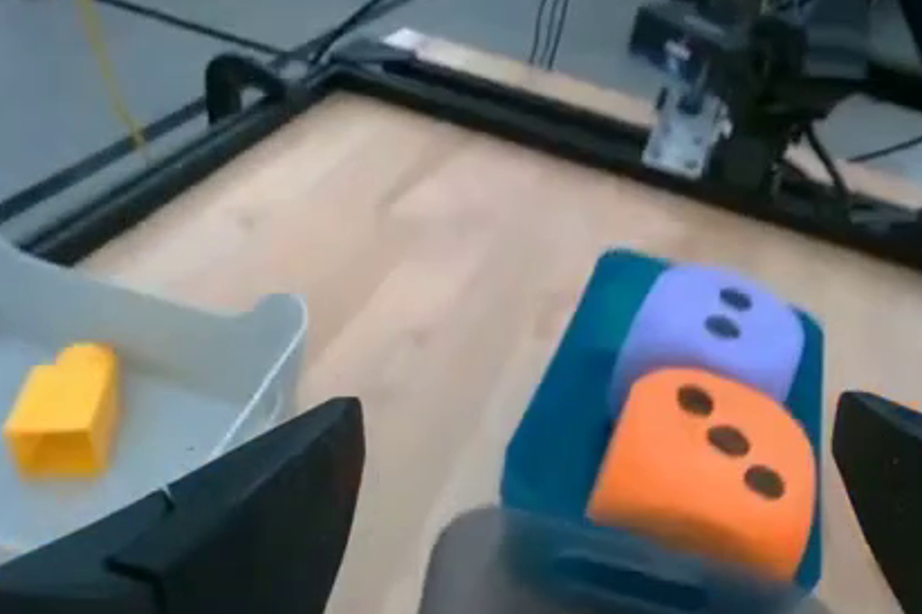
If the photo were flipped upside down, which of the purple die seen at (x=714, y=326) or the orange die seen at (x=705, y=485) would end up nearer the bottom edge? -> The purple die.
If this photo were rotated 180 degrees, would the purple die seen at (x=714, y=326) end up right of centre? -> No.
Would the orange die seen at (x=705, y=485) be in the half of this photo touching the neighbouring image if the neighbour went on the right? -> Yes.
